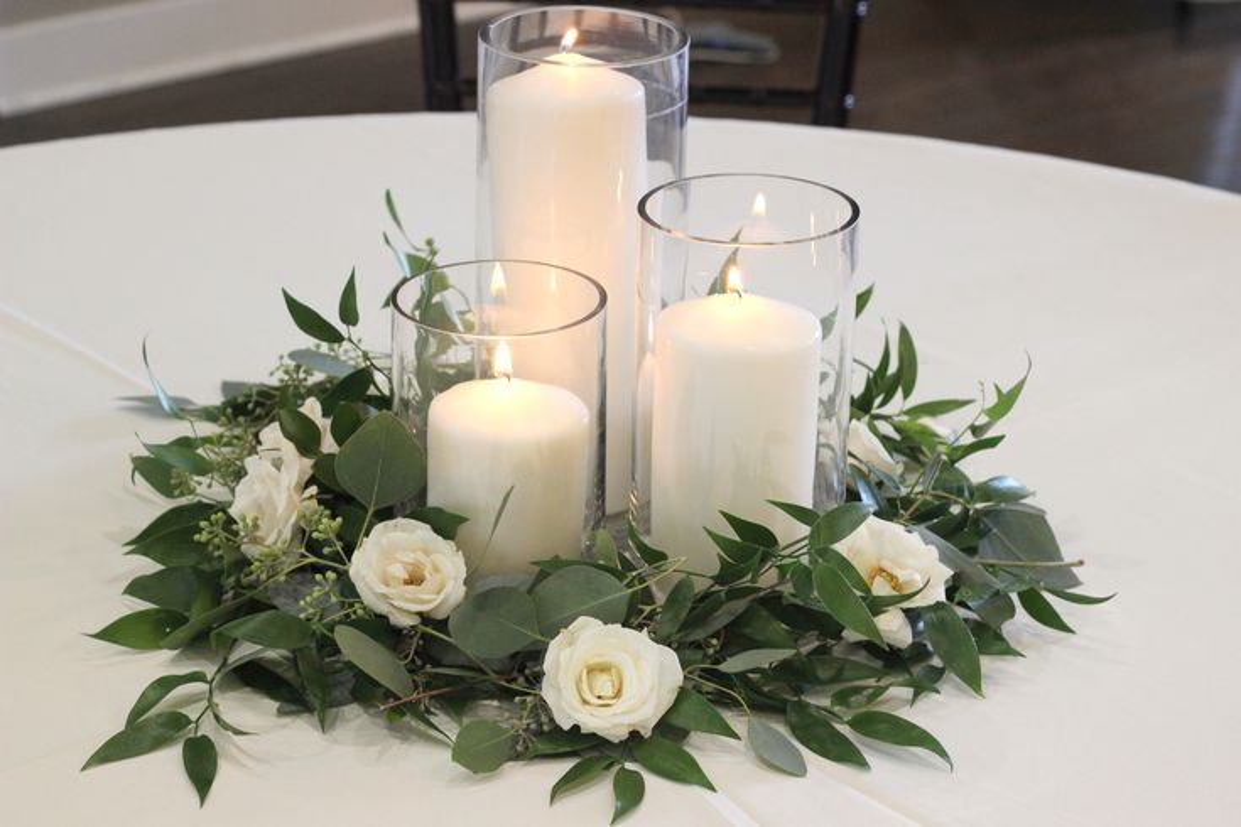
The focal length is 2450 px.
Query: Tell me the distance from the viewpoint to the clear glass rim @ 748,243.
Result: Roughly 107.7 centimeters.
Query: Estimate the camera's range to the greenery garland @ 625,591.
Result: Roughly 107.5 centimeters.
Query: Give me the range from the camera to the white rose @ 608,679.
Result: Roughly 103.9 centimeters.
Query: What's the range from the camera to the green leaf @ 140,738?
Result: Roughly 104.8 centimeters.
